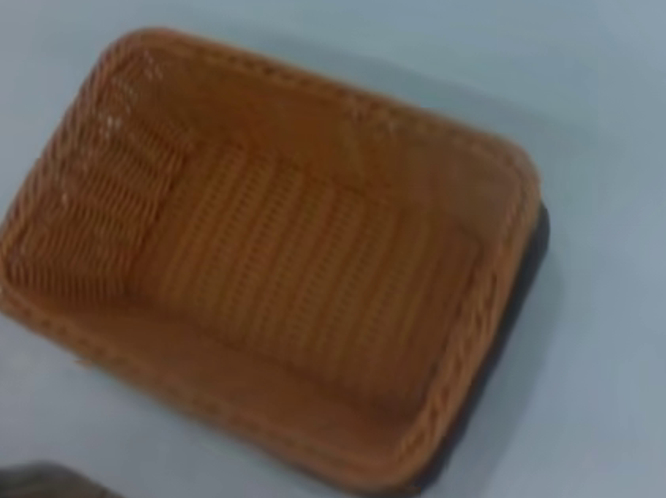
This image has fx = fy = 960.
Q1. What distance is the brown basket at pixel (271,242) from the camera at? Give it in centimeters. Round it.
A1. 63 centimeters

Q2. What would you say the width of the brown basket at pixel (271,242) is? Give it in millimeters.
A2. 201 millimeters

